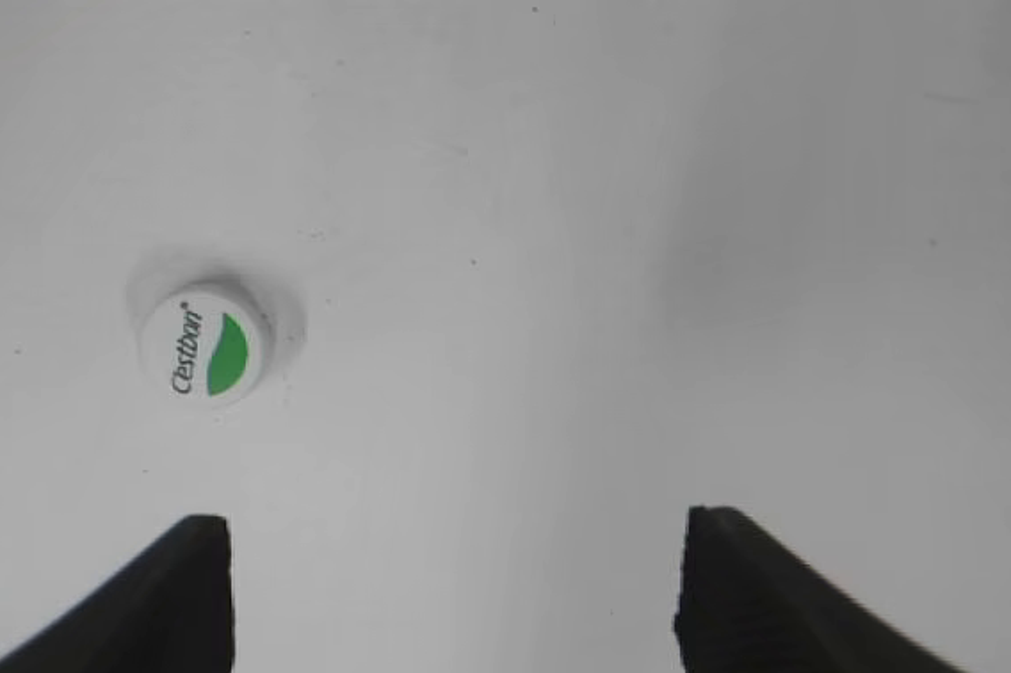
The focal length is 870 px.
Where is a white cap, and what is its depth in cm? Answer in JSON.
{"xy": [205, 339], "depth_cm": 21.5}
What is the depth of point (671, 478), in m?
0.241
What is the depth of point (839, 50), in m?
0.216
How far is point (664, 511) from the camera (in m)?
0.243
